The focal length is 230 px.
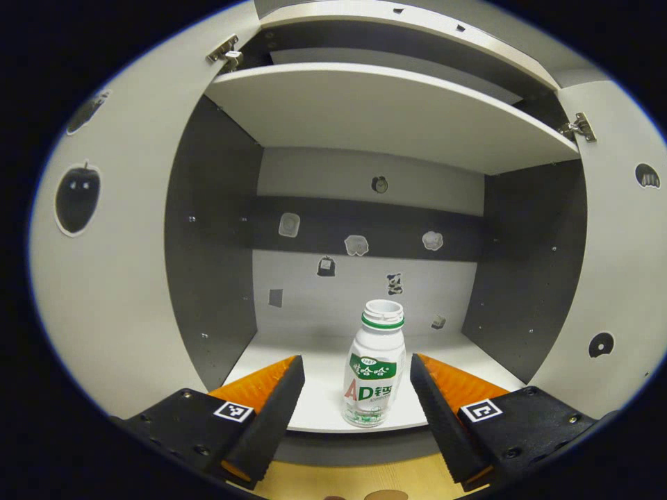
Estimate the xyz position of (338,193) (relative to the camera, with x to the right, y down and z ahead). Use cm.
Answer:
(0.8, -12.3, 41.4)

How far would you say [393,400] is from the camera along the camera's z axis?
0.613 ft

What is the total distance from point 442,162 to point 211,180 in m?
0.42

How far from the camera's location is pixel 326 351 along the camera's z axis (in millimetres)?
389

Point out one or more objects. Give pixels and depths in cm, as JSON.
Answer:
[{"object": "cabinet shelf", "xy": [323, 410], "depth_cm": 22.8}, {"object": "white bottle", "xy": [373, 371], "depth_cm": 16.8}]

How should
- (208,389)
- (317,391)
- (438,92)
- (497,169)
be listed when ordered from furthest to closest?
1. (497,169)
2. (317,391)
3. (208,389)
4. (438,92)

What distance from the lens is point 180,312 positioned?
7.11 inches

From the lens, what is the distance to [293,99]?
0.702 feet

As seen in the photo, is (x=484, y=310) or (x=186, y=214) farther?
(x=484, y=310)

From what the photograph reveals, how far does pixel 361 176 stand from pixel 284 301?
32.1 centimetres

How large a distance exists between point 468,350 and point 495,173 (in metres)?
0.45

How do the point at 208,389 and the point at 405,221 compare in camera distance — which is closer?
the point at 208,389

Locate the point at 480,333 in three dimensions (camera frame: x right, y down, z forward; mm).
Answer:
(317, 212, 378)

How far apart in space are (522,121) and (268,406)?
1.224 feet

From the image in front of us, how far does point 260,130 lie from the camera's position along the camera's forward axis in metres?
0.31

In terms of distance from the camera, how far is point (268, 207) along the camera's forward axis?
1.357ft

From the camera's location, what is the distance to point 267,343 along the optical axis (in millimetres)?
400

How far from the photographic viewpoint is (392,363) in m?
0.17
